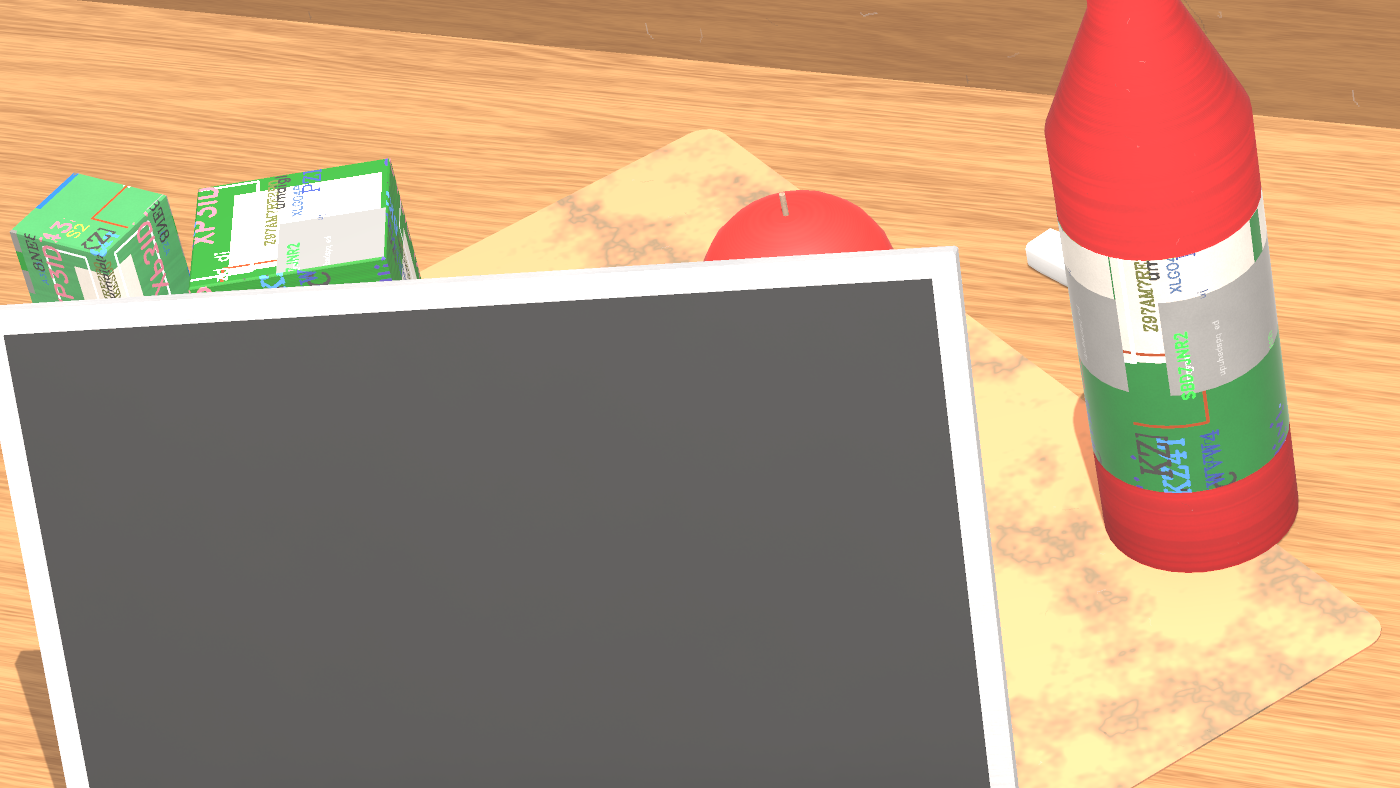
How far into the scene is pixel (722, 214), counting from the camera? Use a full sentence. Pixel (722, 214) has a depth from the camera of 203 centimeters.
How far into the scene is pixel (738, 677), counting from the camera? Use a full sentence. Pixel (738, 677) has a depth from the camera of 167 centimeters.
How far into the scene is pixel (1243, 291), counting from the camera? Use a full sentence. Pixel (1243, 291) has a depth from the camera of 172 centimeters.
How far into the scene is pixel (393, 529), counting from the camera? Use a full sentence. Pixel (393, 529) has a depth from the camera of 168 centimeters.
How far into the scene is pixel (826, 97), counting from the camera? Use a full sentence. Pixel (826, 97) has a depth from the camera of 208 centimeters.
